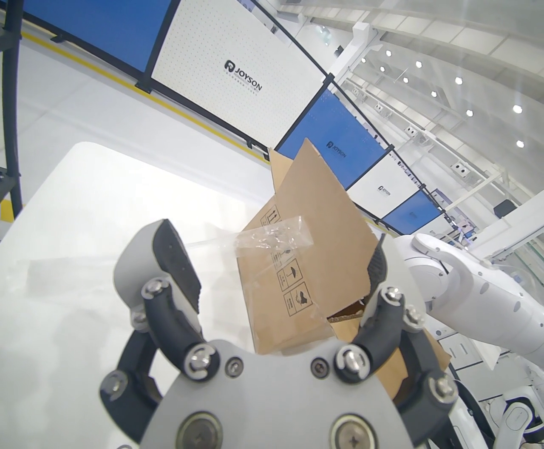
**what depth is the point at (194, 133) at**
191 cm

**How far away from the viewer does the point at (195, 55) sit?**
177 cm

**Please report the distance between the lens and the point at (326, 120).**
251 cm

**When you look at this photo, can you tell me which of the two, the point at (104, 32) or the point at (97, 134), is positioned farther away from the camera that took it?**
the point at (104, 32)

**Tell me how far into the scene the point at (439, 291) sits, measured from the camera.**
29 cm

**Could you work out the distance between the point at (439, 291) and the point at (195, 55)?**
242 cm

**distance camera the point at (97, 24)**
140 cm

**What is the Euclidean distance between the point at (104, 32) and the point at (97, 24)?**
7 cm

